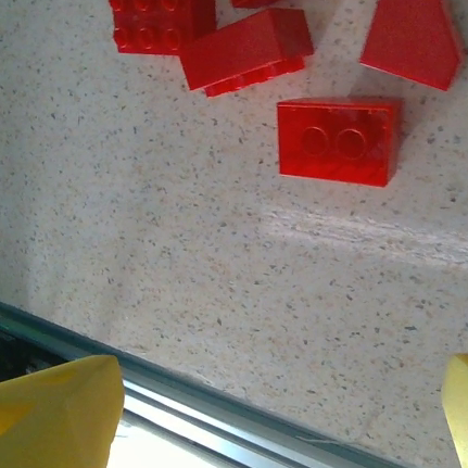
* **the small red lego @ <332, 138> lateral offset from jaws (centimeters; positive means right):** +2
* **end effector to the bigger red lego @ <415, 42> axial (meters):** 0.08
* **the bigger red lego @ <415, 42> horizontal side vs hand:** right
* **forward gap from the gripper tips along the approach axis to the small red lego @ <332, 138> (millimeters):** 102
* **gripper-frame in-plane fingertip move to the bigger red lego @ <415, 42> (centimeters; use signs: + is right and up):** (+4, +6)
